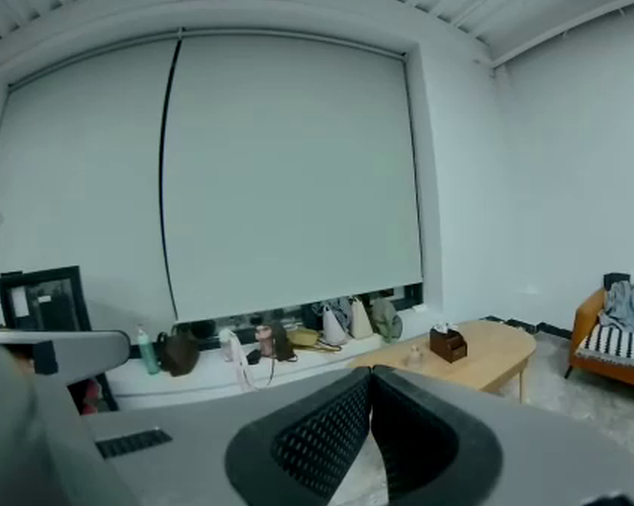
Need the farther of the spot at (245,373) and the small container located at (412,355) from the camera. spot at (245,373)
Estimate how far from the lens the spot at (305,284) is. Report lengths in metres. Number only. 1.5
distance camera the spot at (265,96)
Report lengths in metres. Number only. 1.3
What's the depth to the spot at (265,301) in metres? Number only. 1.4
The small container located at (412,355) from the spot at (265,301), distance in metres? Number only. 0.9
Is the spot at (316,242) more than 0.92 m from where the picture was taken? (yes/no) Yes.
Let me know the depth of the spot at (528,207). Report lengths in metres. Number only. 1.5
